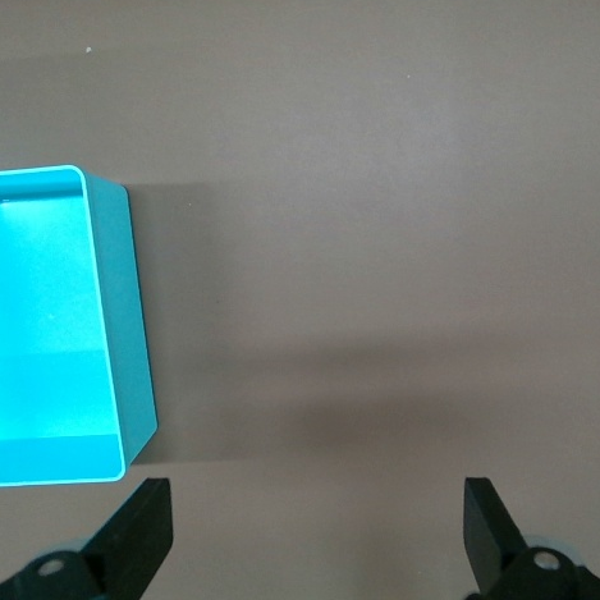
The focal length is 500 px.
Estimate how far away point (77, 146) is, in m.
0.558
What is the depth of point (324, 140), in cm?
54.7
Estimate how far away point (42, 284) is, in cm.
58.5
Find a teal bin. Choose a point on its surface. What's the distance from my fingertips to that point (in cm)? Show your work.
Where the fingertips would meet: pixel (319, 485), depth ≈ 16.4 cm
Teal bin: pixel (46, 394), depth ≈ 60.6 cm
Ahead = object depth - fingertip depth = 60.6 - 16.4 = 44.2 cm
Right of the fingertips ≈ -36.5 cm
Down from the fingertips ≈ 5.6 cm
Distance = √(ahead² + right² + down²) = √(44.2² + (-36.5)² + 5.6²) = 57.6 cm
